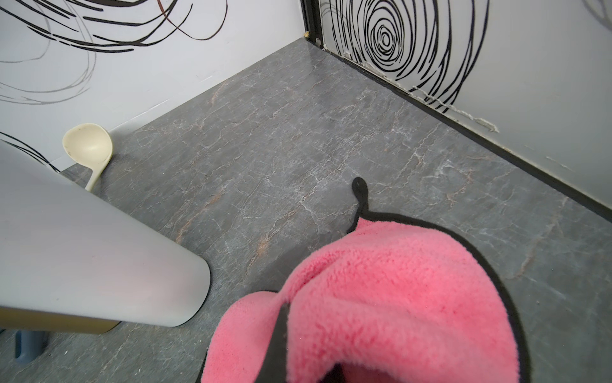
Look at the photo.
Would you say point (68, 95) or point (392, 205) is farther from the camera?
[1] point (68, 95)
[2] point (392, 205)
[1]

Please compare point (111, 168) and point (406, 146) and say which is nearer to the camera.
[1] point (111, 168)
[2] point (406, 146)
[2]

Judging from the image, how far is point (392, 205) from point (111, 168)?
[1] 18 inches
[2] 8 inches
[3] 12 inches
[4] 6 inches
[1]

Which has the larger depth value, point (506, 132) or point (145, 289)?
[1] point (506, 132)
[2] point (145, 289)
[1]

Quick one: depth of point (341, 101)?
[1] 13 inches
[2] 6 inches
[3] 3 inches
[1]

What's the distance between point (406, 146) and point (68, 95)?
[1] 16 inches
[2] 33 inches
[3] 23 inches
[3]

